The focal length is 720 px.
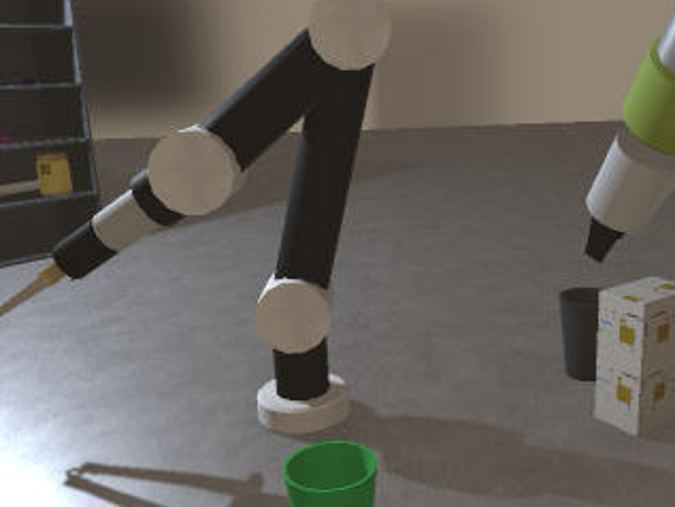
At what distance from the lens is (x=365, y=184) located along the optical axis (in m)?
2.73

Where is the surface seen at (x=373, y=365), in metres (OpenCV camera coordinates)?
(0.057, 0.166, 1.071)

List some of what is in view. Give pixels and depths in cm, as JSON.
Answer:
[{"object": "box", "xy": [644, 354], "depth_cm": 78.9}]

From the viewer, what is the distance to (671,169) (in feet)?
1.26

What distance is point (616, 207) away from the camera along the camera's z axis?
0.41 meters

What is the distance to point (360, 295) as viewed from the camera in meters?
1.41

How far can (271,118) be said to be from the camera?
2.572ft

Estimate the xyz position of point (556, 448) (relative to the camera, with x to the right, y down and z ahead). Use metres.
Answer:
(0.253, 0.223, 0.804)

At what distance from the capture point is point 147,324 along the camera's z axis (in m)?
1.31

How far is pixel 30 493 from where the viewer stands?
0.81 metres

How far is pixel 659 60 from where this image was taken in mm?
368

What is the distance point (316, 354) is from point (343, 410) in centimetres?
8.1
